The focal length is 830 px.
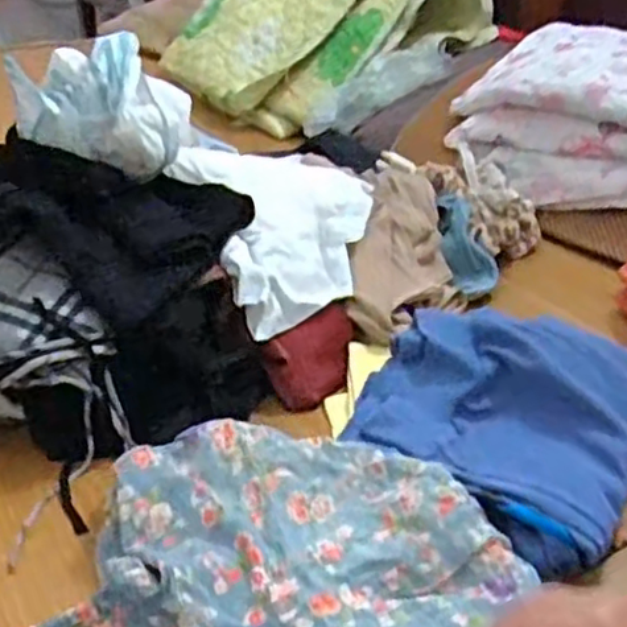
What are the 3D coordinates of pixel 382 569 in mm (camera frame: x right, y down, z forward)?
(46, 169, 551)

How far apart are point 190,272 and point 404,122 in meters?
0.618

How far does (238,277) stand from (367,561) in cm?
28.4

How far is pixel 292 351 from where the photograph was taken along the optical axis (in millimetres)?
758

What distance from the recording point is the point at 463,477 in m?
0.597

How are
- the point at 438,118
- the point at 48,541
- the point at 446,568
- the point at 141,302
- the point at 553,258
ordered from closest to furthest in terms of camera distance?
the point at 446,568, the point at 48,541, the point at 141,302, the point at 553,258, the point at 438,118

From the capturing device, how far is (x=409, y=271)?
2.857 feet

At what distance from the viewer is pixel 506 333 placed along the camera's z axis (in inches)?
26.65

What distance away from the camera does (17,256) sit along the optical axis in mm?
683

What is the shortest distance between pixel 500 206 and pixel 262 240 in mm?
361

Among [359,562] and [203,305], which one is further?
[203,305]

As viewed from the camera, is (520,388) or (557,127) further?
(557,127)

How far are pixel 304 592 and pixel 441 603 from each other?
8.9 cm

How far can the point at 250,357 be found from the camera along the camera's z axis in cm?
74.1

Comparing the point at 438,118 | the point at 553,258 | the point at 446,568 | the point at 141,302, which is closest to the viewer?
the point at 446,568

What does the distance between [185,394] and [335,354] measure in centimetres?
15.8

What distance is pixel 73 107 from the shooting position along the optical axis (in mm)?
735

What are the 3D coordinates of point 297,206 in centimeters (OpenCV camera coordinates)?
(-1.6, -10.8, 83.3)

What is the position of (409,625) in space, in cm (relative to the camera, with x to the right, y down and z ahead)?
(6.1, 19.5, 52.3)

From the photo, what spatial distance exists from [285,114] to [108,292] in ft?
2.589

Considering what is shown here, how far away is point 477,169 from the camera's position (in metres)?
1.074

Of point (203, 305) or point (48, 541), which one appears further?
point (203, 305)

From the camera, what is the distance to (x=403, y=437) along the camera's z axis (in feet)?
2.082
